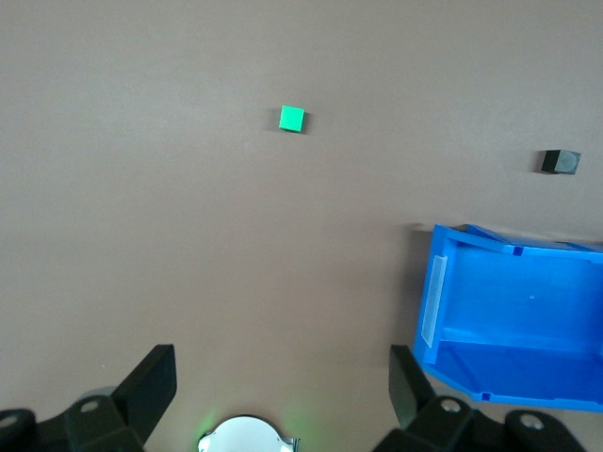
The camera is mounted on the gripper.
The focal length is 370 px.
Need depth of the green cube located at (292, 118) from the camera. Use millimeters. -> The camera is 571 mm from the green cube located at (292, 118).
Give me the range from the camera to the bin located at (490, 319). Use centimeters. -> Maybe 66.4 cm.
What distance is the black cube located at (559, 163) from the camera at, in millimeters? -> 576 mm.
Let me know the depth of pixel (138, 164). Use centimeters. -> Pixel (138, 164) sits about 63.0 cm away.
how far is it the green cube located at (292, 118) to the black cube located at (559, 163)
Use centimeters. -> Straight line: 43.0 cm.
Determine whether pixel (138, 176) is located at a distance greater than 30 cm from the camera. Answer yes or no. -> Yes.
